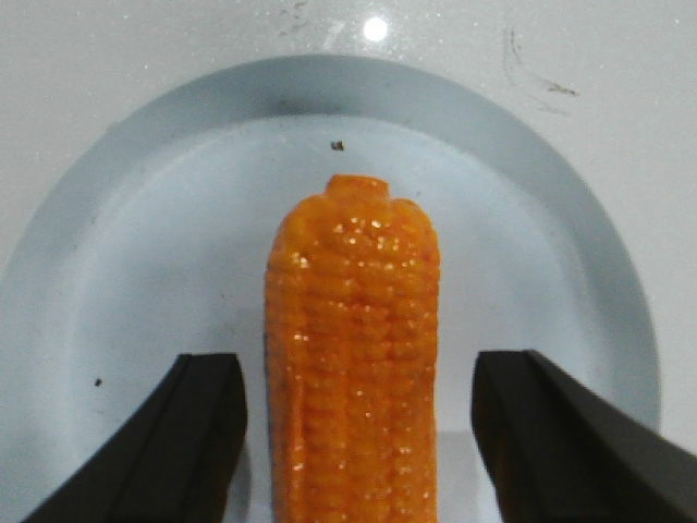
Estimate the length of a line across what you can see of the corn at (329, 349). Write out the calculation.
True span ≈ 4.0 cm
Edges: (267, 349), (436, 349)
Apparent span = 436 - 267 = 169 px
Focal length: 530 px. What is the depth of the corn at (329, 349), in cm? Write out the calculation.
Distance = focal length * true span / apparent span = 530 * 4.0 / 169 = 12.5 cm
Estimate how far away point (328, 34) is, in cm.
17.3
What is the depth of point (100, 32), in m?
0.169
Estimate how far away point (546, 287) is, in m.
0.169
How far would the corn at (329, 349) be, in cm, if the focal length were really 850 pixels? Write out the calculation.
Distance = focal length * true span / apparent span = 850 * 4.0 / 169 = 20.1 cm
